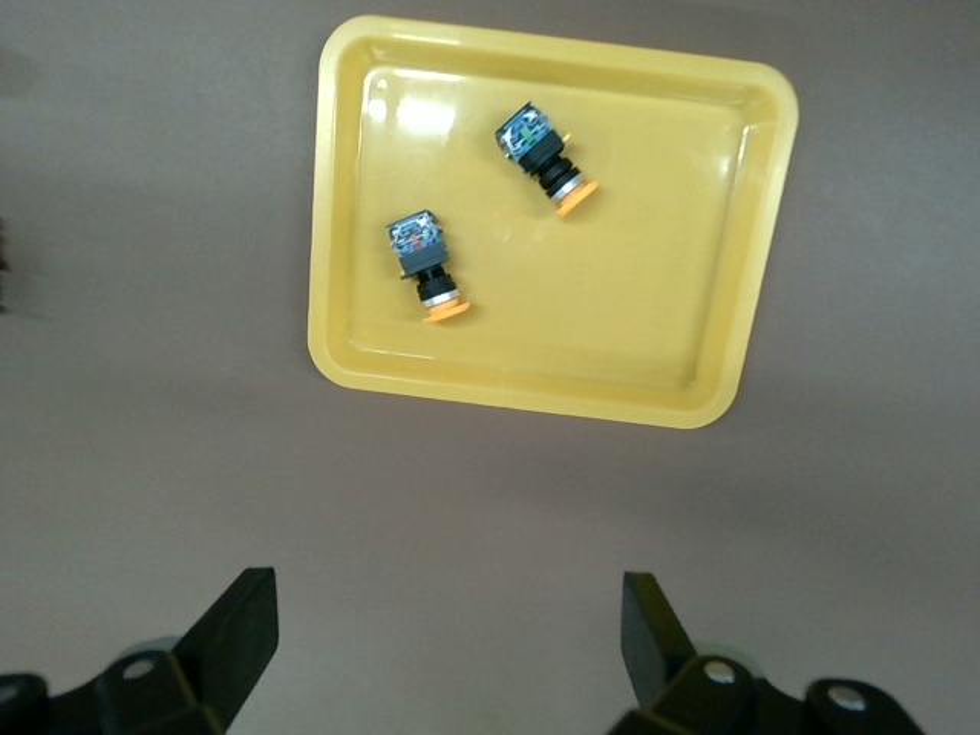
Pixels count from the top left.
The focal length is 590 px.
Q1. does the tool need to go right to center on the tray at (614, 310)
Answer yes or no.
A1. Yes

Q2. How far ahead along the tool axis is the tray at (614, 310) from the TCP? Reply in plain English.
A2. The forward distance from the fingertips along the gripper's pointing direction to the tray at (614, 310) is 31.5 centimeters.

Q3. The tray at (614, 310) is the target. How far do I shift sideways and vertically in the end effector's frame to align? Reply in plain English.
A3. In the tool frame, pointing the fingers straight at the tray at (614, 310) calls for a shift of 10.9 centimeters right and 7.1 centimeters up.

